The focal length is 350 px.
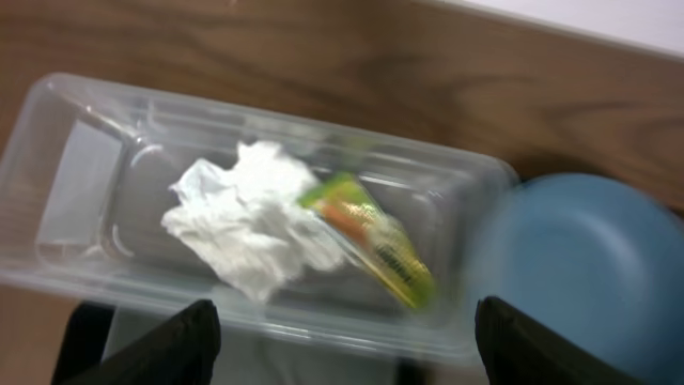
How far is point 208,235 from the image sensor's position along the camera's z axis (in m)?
0.291

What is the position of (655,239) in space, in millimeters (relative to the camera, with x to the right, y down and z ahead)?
(271, 40, 299)

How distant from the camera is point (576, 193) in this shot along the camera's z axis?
0.307 metres

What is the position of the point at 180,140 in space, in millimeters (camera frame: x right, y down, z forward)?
(-147, -47, 309)

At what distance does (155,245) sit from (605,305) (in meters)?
0.413

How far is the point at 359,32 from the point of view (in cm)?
35.8

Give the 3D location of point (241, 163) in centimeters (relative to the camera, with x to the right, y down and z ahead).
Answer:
(-8.8, -2.6, 29.5)

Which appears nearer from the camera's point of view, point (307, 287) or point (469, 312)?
point (469, 312)

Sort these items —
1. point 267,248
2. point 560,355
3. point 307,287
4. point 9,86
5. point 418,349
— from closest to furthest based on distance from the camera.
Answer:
point 560,355 → point 418,349 → point 267,248 → point 307,287 → point 9,86

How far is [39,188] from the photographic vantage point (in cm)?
23.2

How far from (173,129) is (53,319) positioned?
0.193 m

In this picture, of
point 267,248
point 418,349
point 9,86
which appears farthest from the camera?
point 9,86

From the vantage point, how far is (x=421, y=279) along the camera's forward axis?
30.3 cm

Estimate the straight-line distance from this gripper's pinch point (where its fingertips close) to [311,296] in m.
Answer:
0.216

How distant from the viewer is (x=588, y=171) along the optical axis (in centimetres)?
34.9

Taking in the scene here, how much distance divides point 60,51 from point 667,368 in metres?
0.611

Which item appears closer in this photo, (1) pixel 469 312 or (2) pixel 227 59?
(1) pixel 469 312

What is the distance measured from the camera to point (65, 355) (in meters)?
0.252

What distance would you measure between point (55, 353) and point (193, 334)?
310mm

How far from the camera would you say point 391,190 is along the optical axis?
323mm

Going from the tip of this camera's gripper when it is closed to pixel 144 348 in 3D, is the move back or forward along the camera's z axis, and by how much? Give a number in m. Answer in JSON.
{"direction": "back", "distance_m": 0.028}

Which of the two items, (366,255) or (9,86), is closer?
(366,255)

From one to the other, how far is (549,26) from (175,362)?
44.6 cm

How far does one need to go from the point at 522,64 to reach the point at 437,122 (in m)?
0.115

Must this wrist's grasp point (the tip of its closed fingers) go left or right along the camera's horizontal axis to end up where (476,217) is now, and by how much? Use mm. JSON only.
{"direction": "right", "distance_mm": 96}

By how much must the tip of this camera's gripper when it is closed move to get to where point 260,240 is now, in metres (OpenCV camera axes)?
(-0.067, 0.004, 0.187)

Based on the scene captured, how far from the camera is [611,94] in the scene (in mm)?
364
